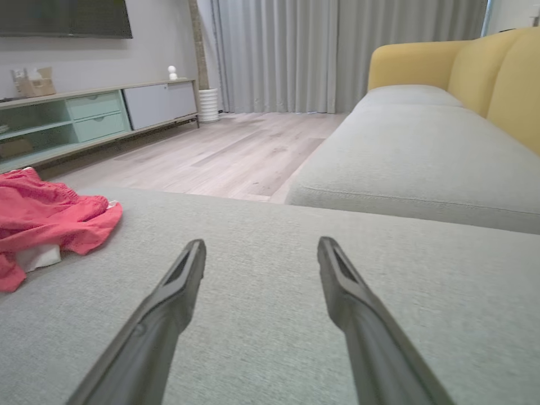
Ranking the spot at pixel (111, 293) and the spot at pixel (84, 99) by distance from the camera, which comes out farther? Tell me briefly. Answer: The spot at pixel (84, 99).
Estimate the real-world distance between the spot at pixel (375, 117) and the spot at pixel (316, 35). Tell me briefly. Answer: 2.70 metres
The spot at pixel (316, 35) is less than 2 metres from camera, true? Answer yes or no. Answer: No.
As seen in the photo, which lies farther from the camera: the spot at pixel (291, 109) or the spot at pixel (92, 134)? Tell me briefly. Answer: I'd go with the spot at pixel (291, 109).
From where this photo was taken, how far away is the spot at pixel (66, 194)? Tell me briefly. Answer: About 0.38 metres from the camera.
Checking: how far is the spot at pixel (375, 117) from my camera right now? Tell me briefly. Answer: Looks like 1.06 metres.
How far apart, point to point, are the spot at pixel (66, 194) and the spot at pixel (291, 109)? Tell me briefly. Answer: Roughly 3.55 metres.
